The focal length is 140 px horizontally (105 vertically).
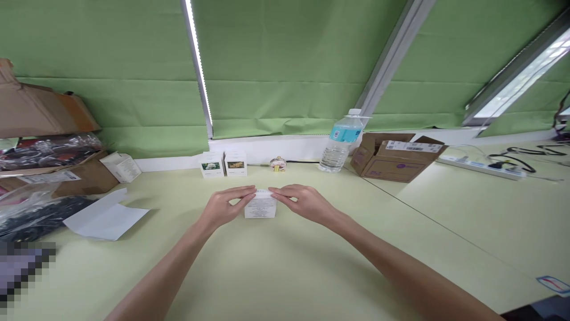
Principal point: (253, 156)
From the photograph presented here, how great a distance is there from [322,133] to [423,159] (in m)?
0.40

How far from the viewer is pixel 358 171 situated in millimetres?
570

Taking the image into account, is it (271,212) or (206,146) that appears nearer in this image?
(271,212)

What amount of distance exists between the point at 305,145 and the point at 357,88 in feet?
1.29

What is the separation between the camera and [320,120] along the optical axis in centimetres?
71.1

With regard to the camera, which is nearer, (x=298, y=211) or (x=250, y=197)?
(x=298, y=211)

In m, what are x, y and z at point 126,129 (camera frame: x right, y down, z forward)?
(-0.465, -0.134, 0.511)

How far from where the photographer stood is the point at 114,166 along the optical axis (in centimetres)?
47.5

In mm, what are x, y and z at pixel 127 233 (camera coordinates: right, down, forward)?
(-294, 234, 325)

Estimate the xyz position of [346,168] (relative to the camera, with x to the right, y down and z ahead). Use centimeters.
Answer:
(41.5, 6.3, 61.7)

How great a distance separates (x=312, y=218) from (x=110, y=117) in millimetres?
741

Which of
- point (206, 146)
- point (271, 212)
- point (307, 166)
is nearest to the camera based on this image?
point (271, 212)

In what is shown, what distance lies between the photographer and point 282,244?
0.974 feet

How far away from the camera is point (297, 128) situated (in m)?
0.68

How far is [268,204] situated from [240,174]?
0.23m

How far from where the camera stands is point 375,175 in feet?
1.76

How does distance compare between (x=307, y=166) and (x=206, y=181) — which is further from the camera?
(x=307, y=166)

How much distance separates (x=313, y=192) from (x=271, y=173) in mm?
299

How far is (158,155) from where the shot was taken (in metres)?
0.53

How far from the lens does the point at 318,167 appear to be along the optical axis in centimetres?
62.2

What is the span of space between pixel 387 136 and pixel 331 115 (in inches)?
10.34

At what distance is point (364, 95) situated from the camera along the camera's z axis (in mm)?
608

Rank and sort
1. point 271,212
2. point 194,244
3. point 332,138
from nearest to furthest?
point 194,244
point 271,212
point 332,138
